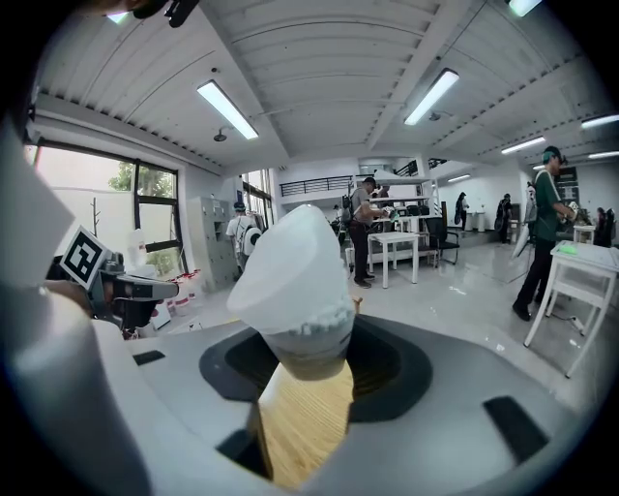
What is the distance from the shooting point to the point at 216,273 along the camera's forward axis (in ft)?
8.315

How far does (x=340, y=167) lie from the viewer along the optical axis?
15.720 ft

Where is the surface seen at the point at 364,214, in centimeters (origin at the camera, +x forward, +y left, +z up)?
(193.9, -69.4, 39.7)

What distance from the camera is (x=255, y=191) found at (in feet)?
15.639

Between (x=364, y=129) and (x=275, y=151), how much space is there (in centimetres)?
204.5

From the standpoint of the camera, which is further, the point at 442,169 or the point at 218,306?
the point at 442,169

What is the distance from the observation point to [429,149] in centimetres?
276.4

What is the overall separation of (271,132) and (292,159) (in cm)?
120.4

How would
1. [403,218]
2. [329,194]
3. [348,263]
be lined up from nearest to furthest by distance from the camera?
[403,218] < [348,263] < [329,194]

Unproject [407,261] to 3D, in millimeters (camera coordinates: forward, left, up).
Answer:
(2925, -2096, -400)

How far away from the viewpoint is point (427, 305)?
4.580 ft

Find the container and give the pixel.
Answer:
(296, 282)

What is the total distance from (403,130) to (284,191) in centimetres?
409.1

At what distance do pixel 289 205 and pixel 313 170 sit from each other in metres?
1.599

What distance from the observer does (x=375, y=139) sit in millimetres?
2510

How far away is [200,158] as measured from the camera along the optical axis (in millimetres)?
2511

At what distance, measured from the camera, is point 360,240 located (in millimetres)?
2096

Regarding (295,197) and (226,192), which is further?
(295,197)
